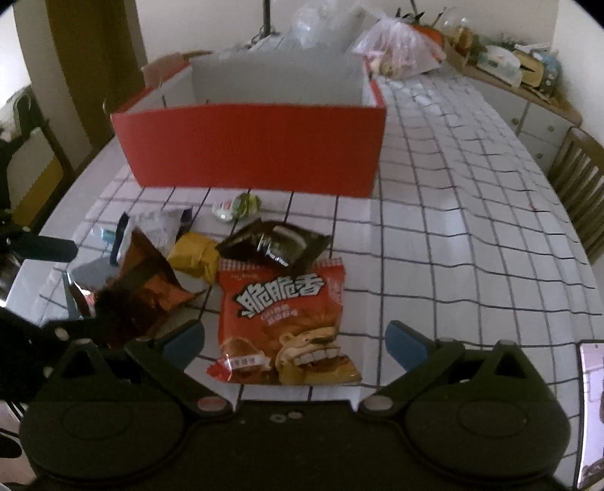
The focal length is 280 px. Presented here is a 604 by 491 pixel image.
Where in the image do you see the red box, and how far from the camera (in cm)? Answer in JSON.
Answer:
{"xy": [253, 147], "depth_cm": 24.7}

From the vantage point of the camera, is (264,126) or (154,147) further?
(154,147)

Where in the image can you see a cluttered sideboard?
(521, 72)

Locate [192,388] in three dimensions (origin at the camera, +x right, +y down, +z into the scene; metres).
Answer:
(-0.026, 0.032, 0.061)

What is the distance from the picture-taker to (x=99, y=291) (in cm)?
16.4

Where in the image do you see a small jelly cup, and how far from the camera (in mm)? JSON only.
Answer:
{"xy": [238, 206], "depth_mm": 261}

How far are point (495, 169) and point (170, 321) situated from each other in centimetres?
45.4

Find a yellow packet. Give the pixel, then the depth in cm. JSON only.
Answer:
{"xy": [194, 257], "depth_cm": 21.8}

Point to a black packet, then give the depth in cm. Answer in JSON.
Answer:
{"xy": [276, 242], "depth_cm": 21.0}

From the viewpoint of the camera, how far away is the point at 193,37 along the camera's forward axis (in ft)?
2.869

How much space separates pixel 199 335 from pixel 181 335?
0.014m

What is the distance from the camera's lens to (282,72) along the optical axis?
358 millimetres

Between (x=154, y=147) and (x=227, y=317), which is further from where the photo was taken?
(x=154, y=147)

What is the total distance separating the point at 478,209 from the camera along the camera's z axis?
278 mm

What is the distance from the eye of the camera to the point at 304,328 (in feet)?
0.568

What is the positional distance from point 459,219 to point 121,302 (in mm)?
317

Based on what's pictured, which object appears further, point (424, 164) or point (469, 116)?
point (469, 116)

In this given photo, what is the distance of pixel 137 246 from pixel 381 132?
22.0 cm

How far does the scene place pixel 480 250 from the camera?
24.2cm

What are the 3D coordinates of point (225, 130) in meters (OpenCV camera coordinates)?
(-0.064, -0.114, 0.232)

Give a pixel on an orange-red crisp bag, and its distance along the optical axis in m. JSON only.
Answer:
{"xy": [287, 321], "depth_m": 0.177}

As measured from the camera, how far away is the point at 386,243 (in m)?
0.251

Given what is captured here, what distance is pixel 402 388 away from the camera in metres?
0.061
